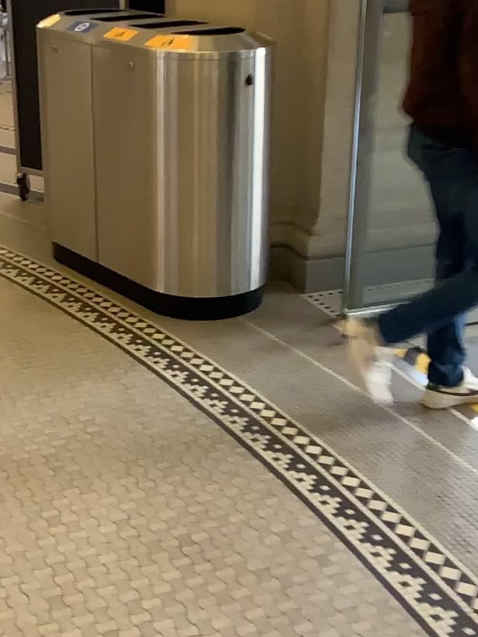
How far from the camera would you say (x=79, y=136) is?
4072mm

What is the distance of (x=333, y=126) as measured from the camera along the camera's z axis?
4.12 metres

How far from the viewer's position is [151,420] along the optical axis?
3239 millimetres

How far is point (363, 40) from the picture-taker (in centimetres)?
404

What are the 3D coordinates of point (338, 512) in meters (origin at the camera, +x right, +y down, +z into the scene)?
(0.25, 0.49, 2.80)

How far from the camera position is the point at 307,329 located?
12.9ft

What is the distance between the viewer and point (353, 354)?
368 cm

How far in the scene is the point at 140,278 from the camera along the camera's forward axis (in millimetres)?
4029

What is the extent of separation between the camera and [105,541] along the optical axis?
8.66 feet

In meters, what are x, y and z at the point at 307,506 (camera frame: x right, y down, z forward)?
(0.18, 0.48, 2.81)

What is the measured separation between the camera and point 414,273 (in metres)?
4.42

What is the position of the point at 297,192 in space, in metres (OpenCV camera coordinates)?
(0.23, -0.50, 4.32)
